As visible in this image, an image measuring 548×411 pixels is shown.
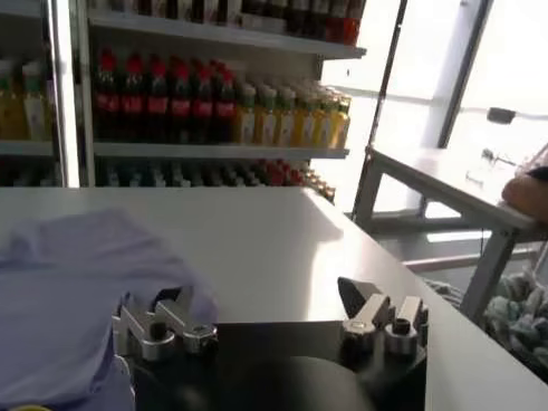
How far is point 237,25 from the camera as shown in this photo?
1142 mm

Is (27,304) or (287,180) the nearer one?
(27,304)

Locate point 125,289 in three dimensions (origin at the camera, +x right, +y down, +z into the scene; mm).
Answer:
(-162, 92, 396)

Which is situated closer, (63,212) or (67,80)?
(63,212)

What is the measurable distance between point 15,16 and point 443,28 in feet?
6.577

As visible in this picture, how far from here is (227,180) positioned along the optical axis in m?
1.379

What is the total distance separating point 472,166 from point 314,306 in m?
0.882

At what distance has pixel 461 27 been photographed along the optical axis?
208.3 cm

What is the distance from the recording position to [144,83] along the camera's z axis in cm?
109.8

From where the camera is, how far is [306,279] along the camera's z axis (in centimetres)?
47.0

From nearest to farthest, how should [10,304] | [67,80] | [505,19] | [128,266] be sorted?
[10,304] → [128,266] → [67,80] → [505,19]

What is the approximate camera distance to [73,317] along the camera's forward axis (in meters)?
0.346

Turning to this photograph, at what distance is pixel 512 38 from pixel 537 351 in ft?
6.182

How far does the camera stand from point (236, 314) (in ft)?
1.281

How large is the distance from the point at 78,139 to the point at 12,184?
0.941ft

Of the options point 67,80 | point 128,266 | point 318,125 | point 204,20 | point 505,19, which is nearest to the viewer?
point 128,266

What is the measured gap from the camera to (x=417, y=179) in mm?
1037

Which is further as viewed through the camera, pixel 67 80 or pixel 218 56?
pixel 218 56

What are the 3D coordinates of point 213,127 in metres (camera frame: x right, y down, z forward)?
(-0.199, -0.255, 1.214)

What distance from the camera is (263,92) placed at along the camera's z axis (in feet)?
4.016

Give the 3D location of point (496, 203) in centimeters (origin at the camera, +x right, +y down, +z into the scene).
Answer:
(49.4, -0.4, 83.9)

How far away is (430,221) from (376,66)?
4.169 feet

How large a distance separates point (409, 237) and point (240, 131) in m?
1.672
